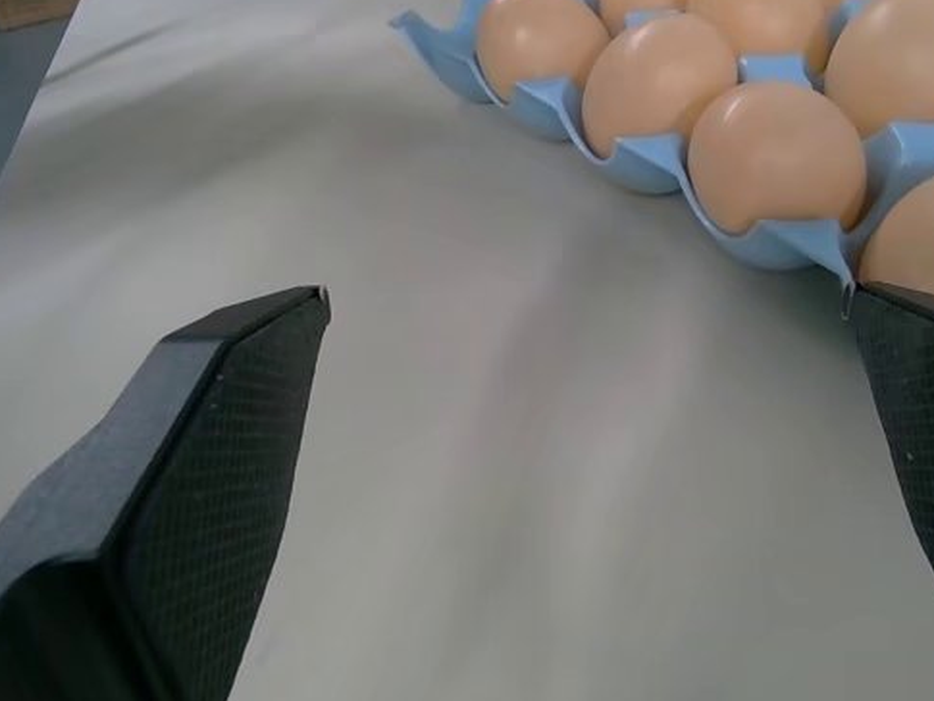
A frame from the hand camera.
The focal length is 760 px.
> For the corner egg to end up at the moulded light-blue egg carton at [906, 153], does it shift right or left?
right
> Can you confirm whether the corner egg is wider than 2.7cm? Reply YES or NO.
YES
